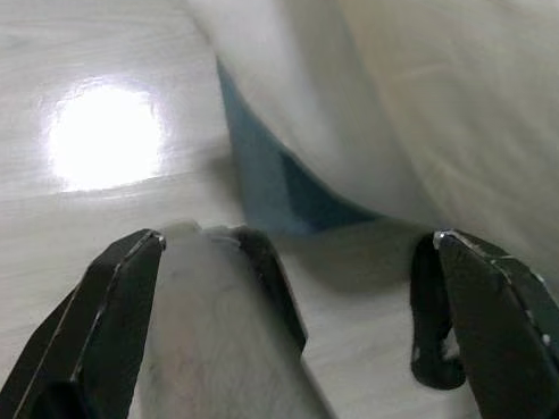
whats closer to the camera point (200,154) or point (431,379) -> Point (200,154).
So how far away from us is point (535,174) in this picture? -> About 13.4 cm.
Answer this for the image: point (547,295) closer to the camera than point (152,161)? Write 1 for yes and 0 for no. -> 1
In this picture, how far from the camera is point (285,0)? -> About 18.0 cm.
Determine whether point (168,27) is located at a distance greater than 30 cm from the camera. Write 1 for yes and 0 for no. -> 1
